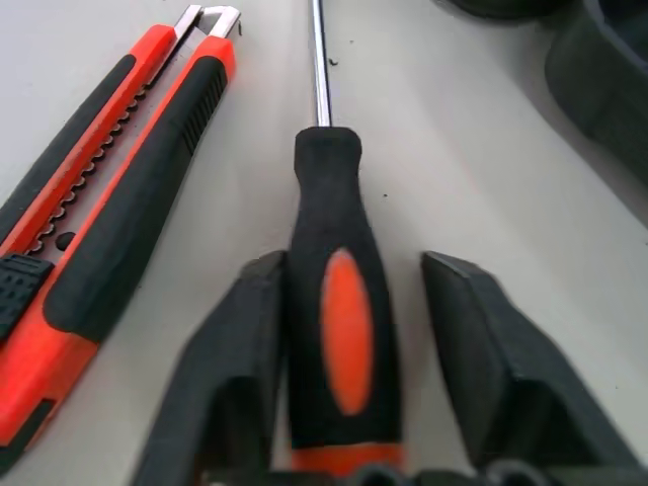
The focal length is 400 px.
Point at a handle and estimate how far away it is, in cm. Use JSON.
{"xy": [342, 365], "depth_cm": 7.5}
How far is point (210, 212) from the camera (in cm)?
10.5
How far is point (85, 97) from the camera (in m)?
0.120
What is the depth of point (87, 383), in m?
0.085
